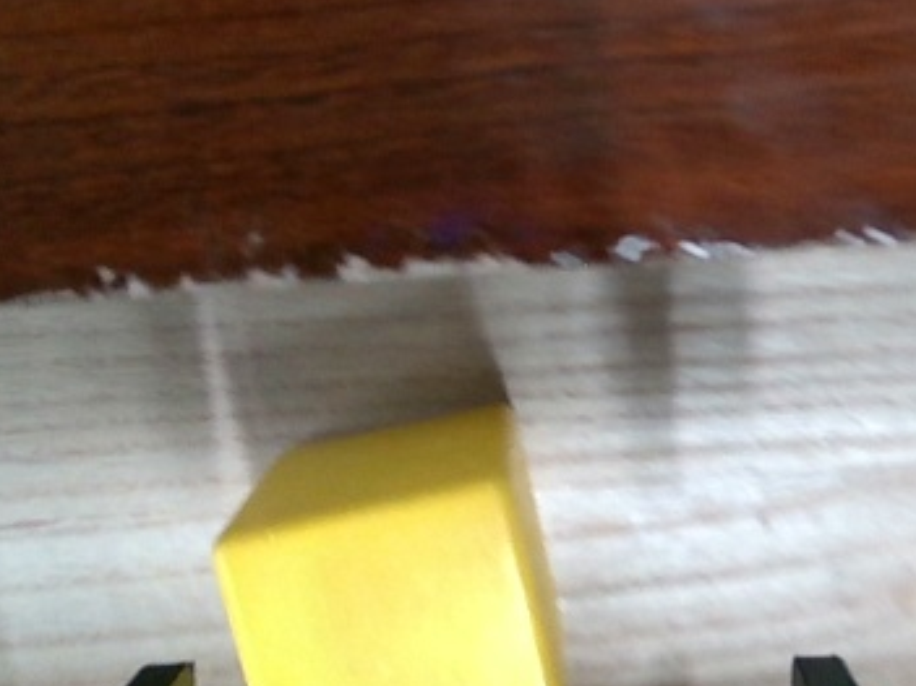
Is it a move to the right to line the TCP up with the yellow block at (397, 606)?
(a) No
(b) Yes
(a) No
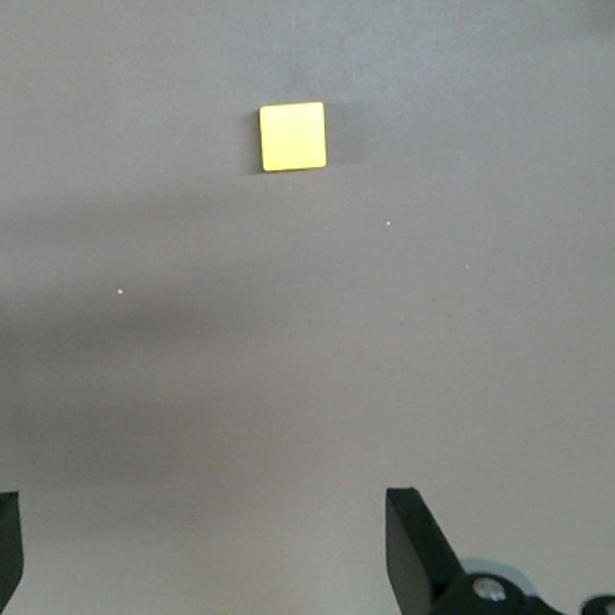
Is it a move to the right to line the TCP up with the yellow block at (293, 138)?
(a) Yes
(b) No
(a) Yes
